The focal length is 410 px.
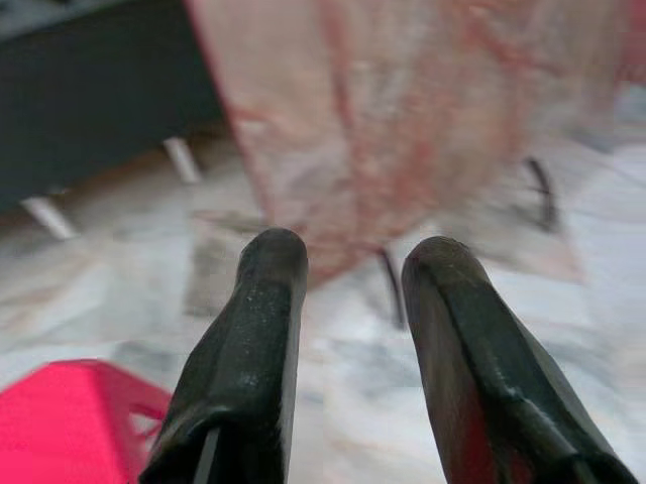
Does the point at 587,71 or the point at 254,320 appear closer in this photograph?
the point at 254,320

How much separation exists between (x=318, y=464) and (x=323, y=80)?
0.634 meters

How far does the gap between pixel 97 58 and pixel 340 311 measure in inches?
30.01

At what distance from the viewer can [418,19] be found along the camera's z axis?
1.512 ft

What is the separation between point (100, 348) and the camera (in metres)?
0.919

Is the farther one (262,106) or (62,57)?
(62,57)

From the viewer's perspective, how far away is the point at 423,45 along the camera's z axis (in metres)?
0.486

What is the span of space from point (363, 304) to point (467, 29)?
0.569 metres

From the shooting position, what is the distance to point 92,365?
43.8cm

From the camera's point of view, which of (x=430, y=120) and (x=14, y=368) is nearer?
(x=430, y=120)

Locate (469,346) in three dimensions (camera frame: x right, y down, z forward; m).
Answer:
(0.022, 0.015, 0.063)

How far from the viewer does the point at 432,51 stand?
0.499 m

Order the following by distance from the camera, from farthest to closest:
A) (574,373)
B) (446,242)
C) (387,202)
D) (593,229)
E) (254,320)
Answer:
1. (593,229)
2. (574,373)
3. (387,202)
4. (446,242)
5. (254,320)

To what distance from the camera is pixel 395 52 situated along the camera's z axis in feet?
1.543

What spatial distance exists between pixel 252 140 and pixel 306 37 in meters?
0.119

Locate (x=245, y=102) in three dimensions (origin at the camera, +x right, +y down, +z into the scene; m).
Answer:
(-0.084, -0.152, 0.414)

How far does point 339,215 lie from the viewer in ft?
1.934

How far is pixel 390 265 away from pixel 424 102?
1.083ft

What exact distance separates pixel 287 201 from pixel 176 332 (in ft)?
1.804

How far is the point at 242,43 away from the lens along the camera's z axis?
0.378m

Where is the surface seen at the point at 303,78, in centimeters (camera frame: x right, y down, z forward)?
(-2.5, -18.3, 43.0)

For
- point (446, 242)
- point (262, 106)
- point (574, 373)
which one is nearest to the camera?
point (446, 242)

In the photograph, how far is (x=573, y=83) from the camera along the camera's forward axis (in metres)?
0.779
